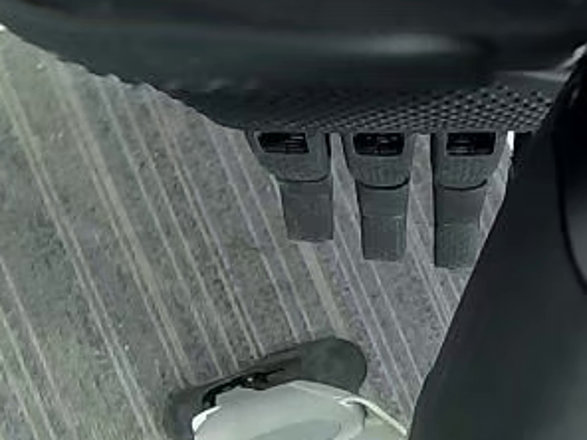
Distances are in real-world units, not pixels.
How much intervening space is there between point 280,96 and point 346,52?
0.123 ft

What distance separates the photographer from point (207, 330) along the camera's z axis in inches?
22.17

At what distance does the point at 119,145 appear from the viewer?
57.6 centimetres

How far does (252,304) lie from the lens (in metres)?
0.565

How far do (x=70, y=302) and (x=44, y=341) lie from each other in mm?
38

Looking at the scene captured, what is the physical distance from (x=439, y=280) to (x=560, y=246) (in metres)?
0.537

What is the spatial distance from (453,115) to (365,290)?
0.476 metres

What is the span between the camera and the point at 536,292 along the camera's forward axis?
0.202ft

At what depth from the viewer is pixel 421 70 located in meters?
0.062

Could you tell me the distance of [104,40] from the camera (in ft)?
0.209

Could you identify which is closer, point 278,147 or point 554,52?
point 554,52

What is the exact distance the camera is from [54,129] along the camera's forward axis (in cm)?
57.6

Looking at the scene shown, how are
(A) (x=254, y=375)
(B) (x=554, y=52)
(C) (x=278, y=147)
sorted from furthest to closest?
(A) (x=254, y=375) → (C) (x=278, y=147) → (B) (x=554, y=52)

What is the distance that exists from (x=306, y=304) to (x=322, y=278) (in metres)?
0.028

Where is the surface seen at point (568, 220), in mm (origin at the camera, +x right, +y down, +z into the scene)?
(28, 0, 58)

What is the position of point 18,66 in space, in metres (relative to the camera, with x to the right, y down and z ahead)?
(-0.226, -0.130, 0.580)

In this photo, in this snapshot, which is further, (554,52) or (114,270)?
(114,270)

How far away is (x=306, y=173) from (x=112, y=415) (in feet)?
1.535

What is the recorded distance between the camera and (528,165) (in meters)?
0.066

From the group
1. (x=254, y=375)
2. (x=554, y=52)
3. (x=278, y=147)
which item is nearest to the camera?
(x=554, y=52)

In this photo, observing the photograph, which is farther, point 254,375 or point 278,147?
point 254,375

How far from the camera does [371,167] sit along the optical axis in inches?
6.11

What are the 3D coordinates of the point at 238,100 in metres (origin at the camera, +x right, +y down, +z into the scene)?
(-0.008, -0.019, 0.098)
